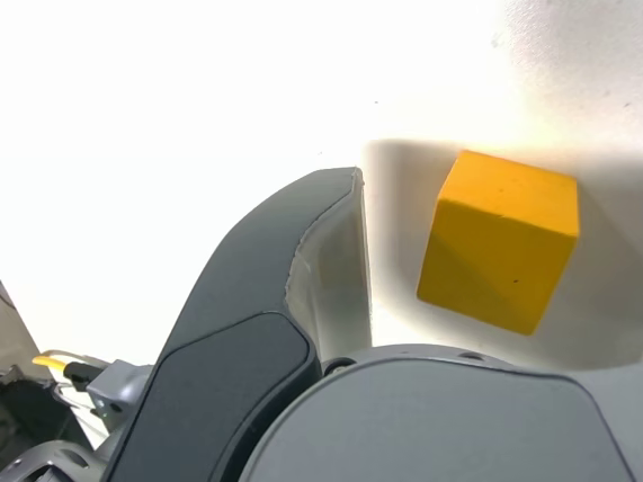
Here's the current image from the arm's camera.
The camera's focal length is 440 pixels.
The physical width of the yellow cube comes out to thirty-nine millimetres.
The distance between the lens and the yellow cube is one hundred twenty-seven millimetres.
